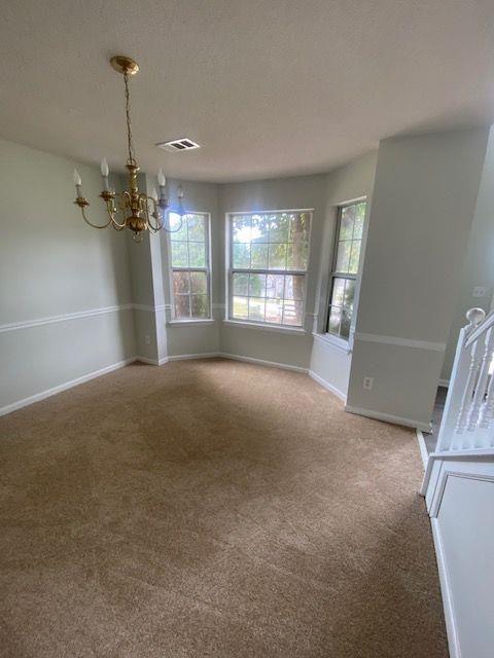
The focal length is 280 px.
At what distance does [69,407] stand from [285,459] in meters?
2.21

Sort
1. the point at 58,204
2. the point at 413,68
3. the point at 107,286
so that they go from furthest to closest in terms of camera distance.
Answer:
the point at 107,286 > the point at 58,204 > the point at 413,68

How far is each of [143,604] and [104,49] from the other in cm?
257

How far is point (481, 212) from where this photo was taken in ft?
9.66

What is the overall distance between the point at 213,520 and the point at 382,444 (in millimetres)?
1526

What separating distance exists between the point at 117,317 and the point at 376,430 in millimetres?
3332

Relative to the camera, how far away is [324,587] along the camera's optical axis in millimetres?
1309

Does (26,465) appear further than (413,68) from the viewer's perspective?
Yes

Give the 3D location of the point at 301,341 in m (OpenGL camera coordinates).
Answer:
(0.72, -0.17, -3.73)

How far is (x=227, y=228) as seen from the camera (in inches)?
154

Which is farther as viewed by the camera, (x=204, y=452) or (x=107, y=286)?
(x=107, y=286)

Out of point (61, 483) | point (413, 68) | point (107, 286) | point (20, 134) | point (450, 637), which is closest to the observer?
point (450, 637)

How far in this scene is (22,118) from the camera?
2.03m

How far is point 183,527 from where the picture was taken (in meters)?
1.58

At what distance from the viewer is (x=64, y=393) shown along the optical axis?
313 centimetres

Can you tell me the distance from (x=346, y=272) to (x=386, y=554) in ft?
8.19

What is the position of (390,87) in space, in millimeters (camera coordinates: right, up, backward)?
(817, 1373, -1591)

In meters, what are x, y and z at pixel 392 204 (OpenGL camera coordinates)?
(1.23, 1.05, -2.35)

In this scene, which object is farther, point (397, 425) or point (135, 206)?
point (397, 425)

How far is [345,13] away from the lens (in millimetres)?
1124

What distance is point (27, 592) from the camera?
1.26 m

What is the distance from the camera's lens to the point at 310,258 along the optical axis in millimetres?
3475

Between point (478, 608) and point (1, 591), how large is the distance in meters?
1.94
